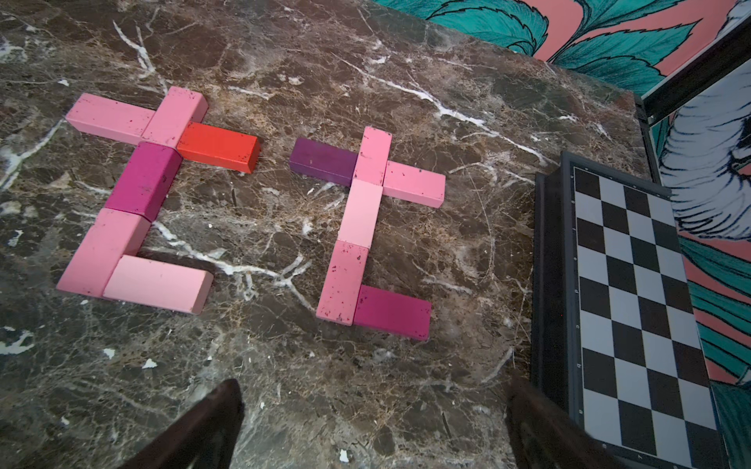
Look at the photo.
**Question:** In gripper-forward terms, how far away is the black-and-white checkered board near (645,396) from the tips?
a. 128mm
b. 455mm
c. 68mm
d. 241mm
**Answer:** c

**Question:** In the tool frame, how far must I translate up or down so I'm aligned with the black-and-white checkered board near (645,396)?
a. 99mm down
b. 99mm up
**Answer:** a

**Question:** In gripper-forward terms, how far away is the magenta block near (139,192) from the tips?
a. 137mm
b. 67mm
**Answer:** a

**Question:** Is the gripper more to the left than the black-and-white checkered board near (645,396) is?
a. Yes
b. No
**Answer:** a

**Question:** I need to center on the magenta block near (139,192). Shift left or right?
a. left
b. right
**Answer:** a

